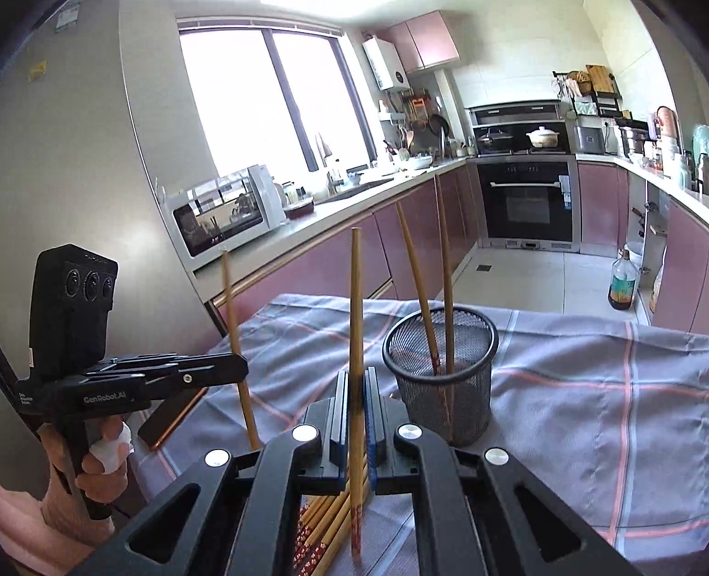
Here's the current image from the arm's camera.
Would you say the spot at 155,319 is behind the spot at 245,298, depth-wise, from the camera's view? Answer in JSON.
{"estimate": false}

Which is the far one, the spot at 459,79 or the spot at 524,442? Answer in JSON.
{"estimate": "spot at 459,79"}

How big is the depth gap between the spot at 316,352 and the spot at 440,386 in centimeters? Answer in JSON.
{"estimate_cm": 22.1}

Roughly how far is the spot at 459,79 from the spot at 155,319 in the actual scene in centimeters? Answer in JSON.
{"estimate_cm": 290.1}

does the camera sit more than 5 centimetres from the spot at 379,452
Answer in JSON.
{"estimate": true}

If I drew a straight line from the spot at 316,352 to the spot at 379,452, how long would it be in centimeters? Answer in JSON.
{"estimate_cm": 32.4}

